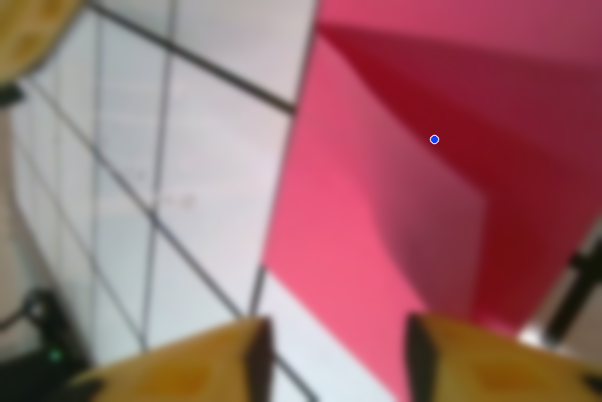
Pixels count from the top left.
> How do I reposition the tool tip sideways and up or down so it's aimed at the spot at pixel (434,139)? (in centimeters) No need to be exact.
3 centimeters right / 3 centimeters up
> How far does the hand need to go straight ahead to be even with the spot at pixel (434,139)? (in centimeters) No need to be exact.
approx. 3 centimeters
